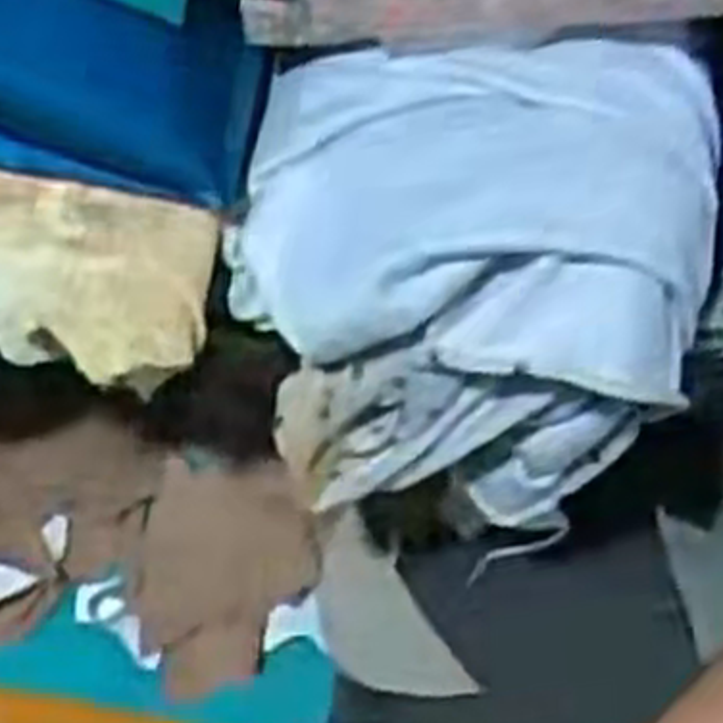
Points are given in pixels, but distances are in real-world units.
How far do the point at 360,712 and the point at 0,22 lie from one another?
1.302 feet

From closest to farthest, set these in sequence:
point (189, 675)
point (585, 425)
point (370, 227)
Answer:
1. point (370, 227)
2. point (585, 425)
3. point (189, 675)

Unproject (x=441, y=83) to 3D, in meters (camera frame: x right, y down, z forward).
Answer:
(0.030, -0.103, 0.573)

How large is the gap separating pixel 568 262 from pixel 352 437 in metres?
0.139

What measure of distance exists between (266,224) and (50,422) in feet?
1.198

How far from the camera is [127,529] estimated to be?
0.861m

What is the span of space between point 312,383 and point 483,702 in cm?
24.3

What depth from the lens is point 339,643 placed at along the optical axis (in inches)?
31.53

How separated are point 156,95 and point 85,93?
0.027m

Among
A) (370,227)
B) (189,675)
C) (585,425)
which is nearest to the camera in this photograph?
(370,227)

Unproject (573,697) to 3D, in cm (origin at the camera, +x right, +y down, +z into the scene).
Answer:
(10.8, 17.1, 78.5)

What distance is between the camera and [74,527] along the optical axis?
2.796ft

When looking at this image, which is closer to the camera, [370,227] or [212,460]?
[370,227]

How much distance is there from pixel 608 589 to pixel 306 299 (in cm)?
32.8

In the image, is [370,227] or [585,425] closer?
[370,227]

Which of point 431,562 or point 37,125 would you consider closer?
point 37,125

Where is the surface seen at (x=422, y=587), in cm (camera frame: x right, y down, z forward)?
(3.2, 12.2, 82.5)

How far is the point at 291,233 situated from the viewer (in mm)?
583

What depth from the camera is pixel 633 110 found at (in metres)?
0.575

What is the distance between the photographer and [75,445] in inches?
34.47

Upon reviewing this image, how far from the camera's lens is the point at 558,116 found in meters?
0.565

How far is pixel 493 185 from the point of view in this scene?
1.809ft

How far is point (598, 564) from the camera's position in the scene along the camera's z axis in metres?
0.831
